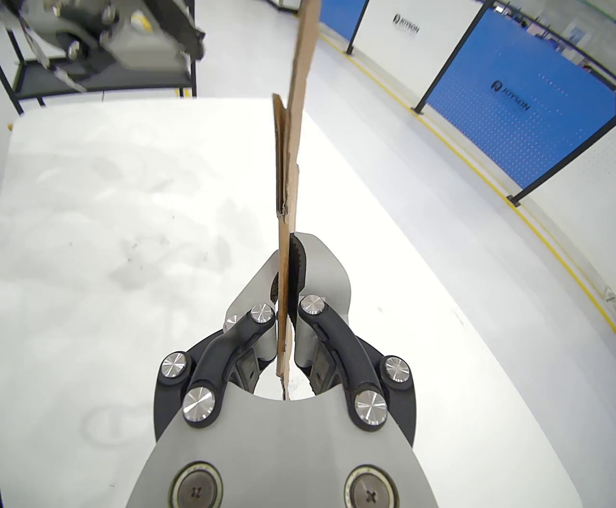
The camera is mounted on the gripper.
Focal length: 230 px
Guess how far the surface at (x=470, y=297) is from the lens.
The depth is 1.24 meters.
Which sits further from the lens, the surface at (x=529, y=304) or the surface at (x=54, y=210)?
My answer is the surface at (x=529, y=304).
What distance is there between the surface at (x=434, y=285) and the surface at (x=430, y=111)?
My estimate is 2.79 meters.
